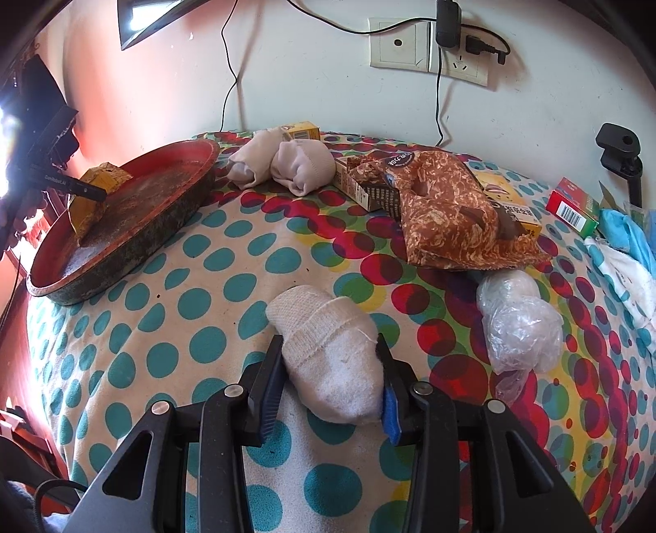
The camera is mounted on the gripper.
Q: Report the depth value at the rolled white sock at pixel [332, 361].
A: approx. 9.1 centimetres
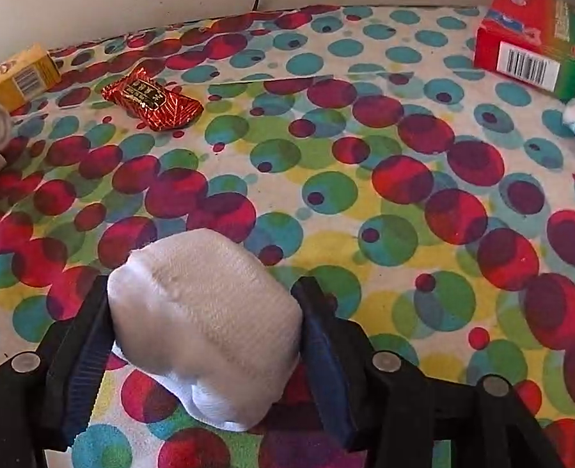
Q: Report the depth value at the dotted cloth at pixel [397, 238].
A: approx. 15.5 centimetres
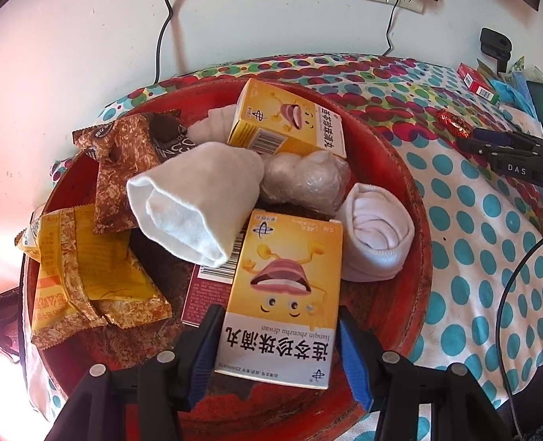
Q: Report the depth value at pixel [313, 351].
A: approx. 9.1 centimetres
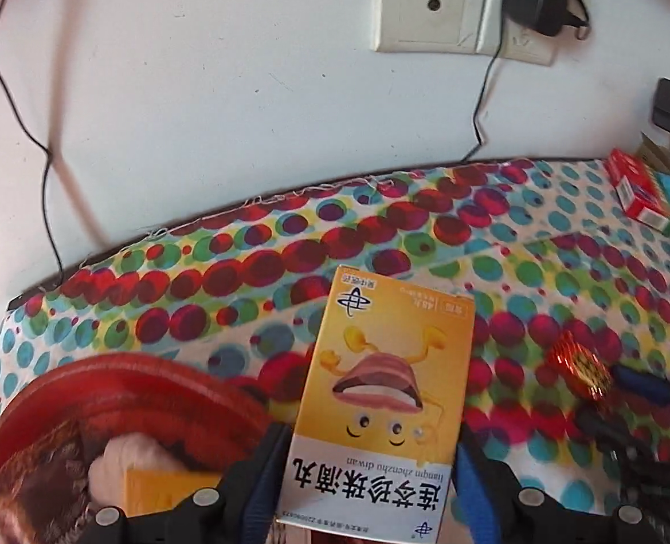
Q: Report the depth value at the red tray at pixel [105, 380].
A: approx. 17.9 centimetres
